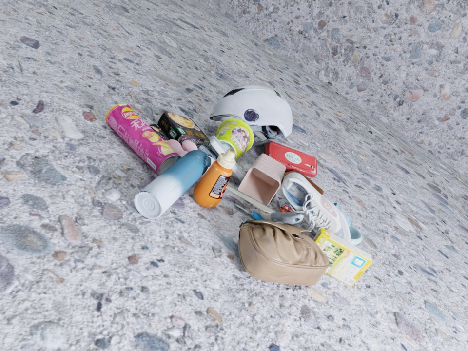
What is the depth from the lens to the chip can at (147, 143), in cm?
106.1
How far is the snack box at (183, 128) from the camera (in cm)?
122.8
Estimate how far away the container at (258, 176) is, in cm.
117.9
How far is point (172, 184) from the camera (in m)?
0.919
